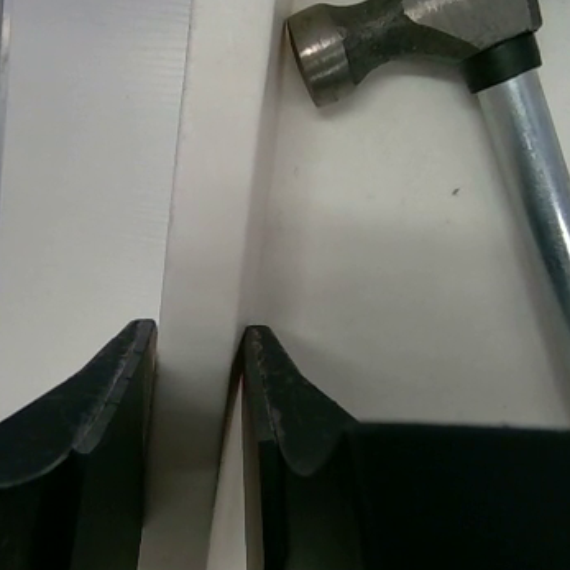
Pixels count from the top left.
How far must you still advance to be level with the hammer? 3.2 cm
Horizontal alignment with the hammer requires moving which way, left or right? right
